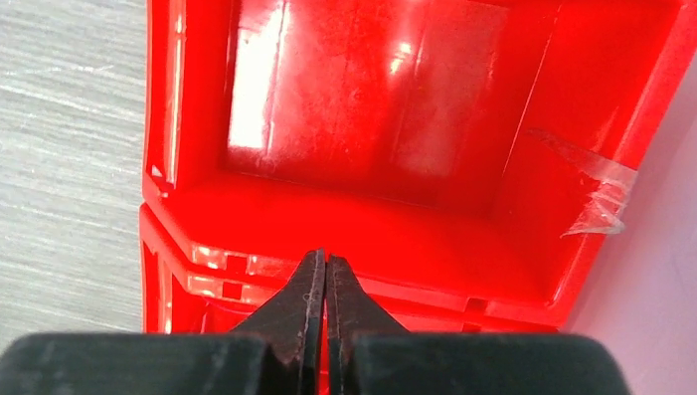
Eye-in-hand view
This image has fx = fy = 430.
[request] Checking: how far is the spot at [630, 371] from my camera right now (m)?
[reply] 0.142 meters
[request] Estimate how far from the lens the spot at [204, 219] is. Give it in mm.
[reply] 169 millimeters
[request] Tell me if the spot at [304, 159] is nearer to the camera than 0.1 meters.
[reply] No
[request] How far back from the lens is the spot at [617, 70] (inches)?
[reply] 5.5 inches
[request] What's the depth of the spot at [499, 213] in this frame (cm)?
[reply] 21.3 centimeters
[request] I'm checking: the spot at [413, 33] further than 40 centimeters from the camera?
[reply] No
